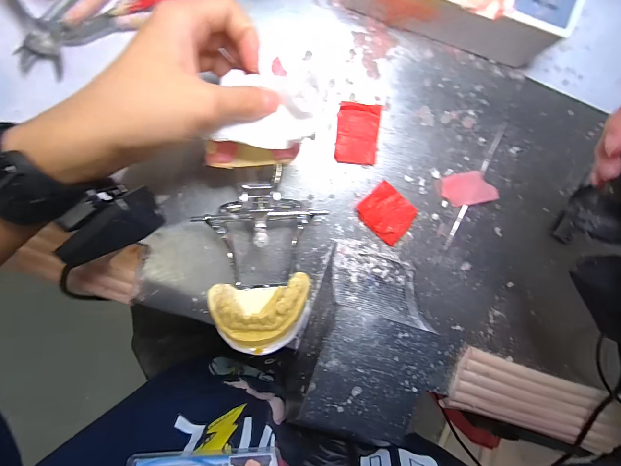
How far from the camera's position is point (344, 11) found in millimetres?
292

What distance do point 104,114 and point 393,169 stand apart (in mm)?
231

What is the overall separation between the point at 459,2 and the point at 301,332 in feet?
1.027

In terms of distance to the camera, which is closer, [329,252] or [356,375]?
[356,375]

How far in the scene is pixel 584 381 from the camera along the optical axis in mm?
369

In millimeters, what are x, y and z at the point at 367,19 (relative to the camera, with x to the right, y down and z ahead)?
(53, -195, 294)

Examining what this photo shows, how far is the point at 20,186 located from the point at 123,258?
12.6 cm

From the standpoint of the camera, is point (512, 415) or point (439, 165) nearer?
point (439, 165)

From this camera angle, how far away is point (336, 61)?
29.3 centimetres

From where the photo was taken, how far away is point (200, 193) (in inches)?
11.55

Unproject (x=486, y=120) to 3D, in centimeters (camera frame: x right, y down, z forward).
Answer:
(17.1, -10.9, 31.2)

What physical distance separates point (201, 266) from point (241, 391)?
0.458ft

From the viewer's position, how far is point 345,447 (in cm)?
28.1

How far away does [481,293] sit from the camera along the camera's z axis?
0.330 m

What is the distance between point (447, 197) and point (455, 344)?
0.494ft

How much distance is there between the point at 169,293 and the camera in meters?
0.299

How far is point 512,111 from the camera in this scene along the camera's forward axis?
0.315 m

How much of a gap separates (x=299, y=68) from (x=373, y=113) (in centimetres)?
7.7

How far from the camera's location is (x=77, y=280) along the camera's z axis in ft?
0.933

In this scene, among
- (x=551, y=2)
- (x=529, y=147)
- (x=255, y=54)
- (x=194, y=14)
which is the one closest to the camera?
(x=194, y=14)

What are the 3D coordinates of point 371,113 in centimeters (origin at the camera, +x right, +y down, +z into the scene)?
(5.5, -10.9, 29.3)

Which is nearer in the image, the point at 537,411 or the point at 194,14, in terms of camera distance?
the point at 194,14

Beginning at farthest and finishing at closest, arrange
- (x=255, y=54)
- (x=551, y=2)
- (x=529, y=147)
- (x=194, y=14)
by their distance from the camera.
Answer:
(x=529, y=147), (x=551, y=2), (x=255, y=54), (x=194, y=14)
